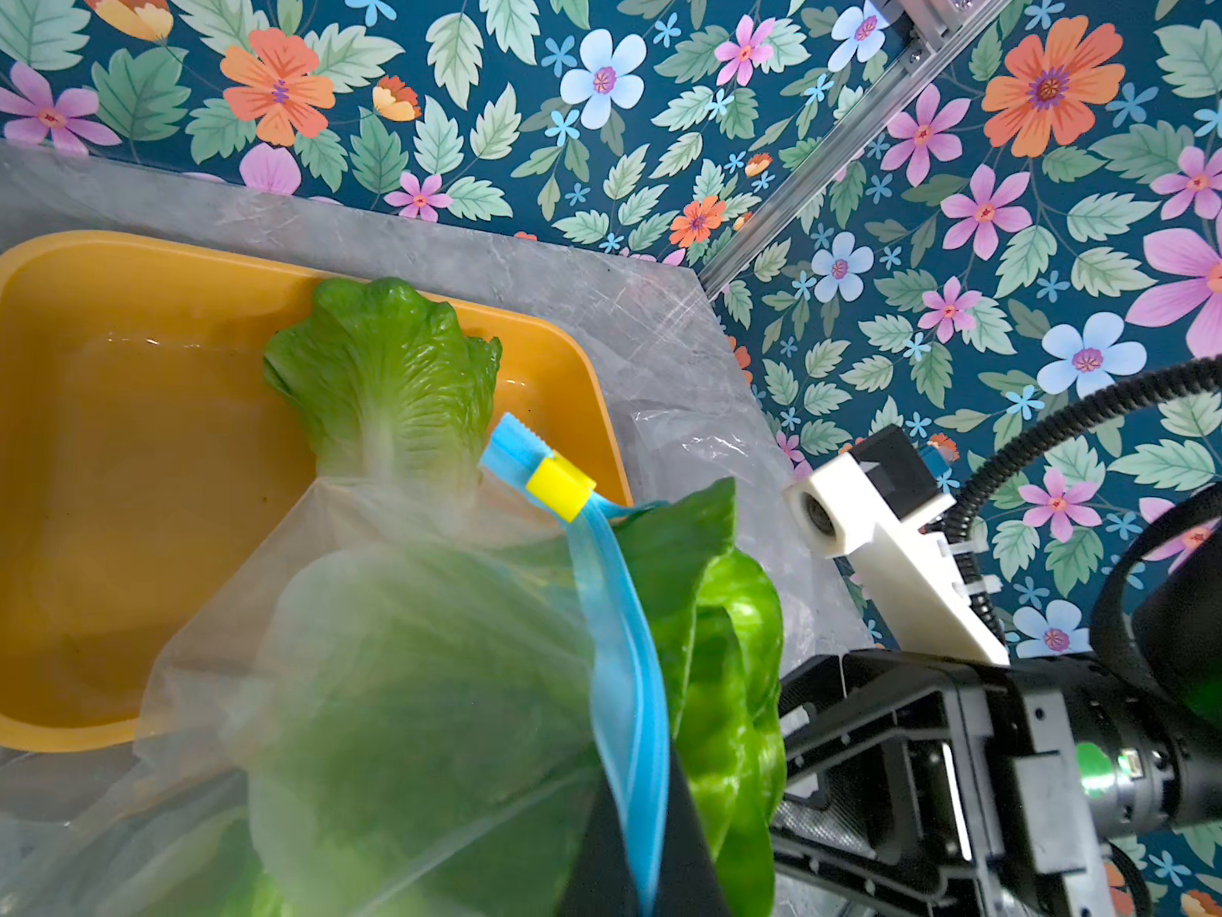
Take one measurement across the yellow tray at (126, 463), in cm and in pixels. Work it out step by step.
Physical span ≈ 24.7 cm
Edge pixels: (74, 750), (167, 242)
Apparent span = sqrt((167 - 74)^2 + (750 - 242)^2) = 516 px
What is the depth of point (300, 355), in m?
0.32
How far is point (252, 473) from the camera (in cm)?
33.4
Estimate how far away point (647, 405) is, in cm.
60.8
